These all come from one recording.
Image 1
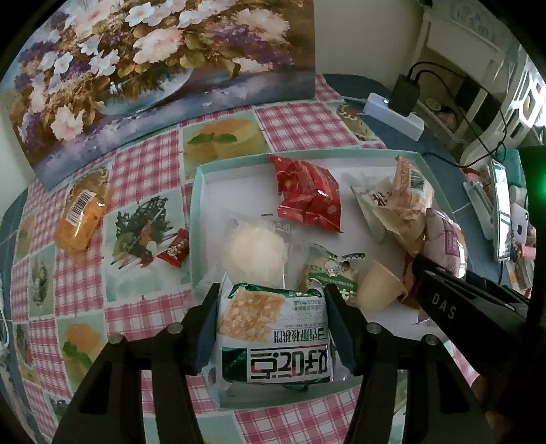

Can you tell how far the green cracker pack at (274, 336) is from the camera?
Approx. 3.7in.
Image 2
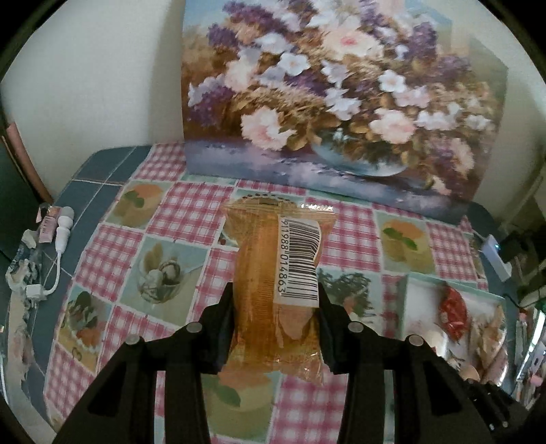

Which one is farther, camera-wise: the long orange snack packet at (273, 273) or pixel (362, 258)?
Pixel (362, 258).
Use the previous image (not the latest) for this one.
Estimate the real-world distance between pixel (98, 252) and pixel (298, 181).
Approx. 10.0in.
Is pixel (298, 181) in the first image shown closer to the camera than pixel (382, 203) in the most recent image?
Yes.
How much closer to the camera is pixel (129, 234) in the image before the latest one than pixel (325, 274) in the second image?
2.5in.
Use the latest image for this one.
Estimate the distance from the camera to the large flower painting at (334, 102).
Approx. 9.9in.
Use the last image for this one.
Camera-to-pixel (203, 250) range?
Approx. 11.2in.
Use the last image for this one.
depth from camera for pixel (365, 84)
Approx. 8.8in.
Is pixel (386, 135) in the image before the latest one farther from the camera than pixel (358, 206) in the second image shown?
No.
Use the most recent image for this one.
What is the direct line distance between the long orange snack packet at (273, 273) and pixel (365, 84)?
Approx. 11.7in.
